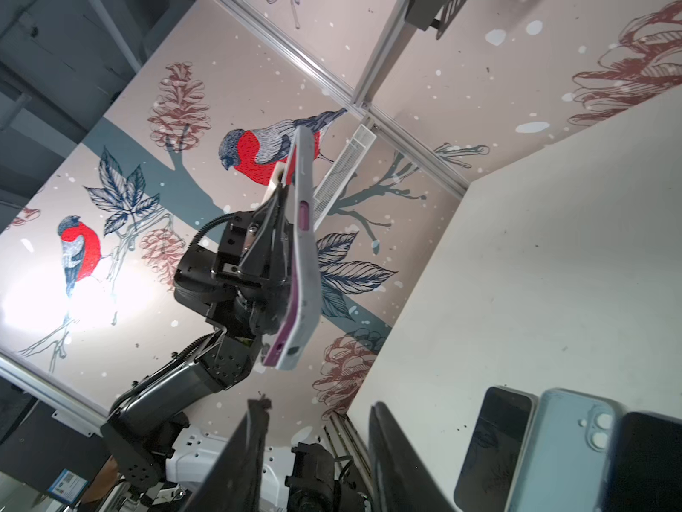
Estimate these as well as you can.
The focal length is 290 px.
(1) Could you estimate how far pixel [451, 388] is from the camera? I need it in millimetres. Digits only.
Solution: 497
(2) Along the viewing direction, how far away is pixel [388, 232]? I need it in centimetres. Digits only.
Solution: 88
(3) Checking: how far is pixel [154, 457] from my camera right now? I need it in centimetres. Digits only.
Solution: 42
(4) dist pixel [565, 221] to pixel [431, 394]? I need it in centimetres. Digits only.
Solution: 35
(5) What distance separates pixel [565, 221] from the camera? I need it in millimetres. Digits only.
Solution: 498
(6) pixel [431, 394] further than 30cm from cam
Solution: Yes
